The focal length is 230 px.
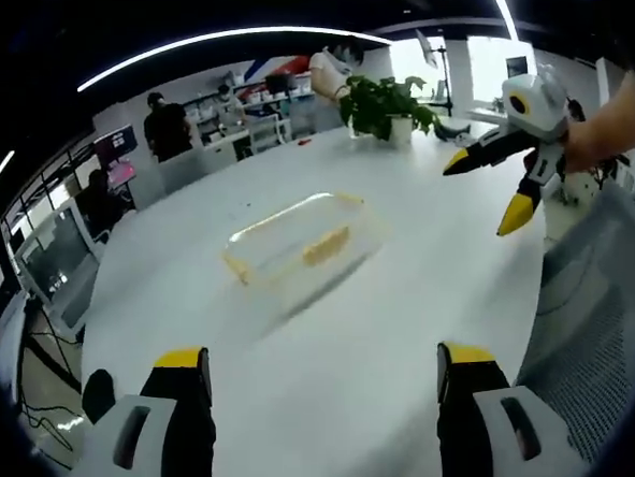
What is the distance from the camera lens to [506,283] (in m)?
0.213

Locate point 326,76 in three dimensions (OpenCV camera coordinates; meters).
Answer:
(0.055, -1.206, 1.392)

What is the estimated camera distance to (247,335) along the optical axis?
238 mm

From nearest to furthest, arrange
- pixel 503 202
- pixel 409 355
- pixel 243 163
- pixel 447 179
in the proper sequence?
1. pixel 409 355
2. pixel 503 202
3. pixel 447 179
4. pixel 243 163

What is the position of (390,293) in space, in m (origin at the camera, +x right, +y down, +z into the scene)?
(0.085, 0.065, 0.252)

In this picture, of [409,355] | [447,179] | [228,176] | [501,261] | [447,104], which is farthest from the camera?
[447,104]

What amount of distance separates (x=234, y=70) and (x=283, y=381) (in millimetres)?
4915

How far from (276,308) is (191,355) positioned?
182mm

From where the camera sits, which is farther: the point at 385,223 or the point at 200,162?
the point at 200,162

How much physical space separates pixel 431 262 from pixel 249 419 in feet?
0.927

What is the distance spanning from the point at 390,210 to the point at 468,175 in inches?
11.46

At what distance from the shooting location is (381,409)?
14.7 centimetres

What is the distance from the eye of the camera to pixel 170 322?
268mm

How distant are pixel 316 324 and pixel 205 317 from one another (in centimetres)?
15.5

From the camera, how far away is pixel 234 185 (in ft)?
2.367

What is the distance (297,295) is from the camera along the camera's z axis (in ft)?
0.910

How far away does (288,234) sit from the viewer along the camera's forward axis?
397mm

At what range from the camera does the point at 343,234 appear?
251 millimetres

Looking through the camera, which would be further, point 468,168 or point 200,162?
point 200,162

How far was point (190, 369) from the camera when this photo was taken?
0.245 ft

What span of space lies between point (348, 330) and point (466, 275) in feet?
0.548

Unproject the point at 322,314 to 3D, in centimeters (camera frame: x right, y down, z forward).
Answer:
(0.6, 8.5, 24.8)

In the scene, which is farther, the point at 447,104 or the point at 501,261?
the point at 447,104
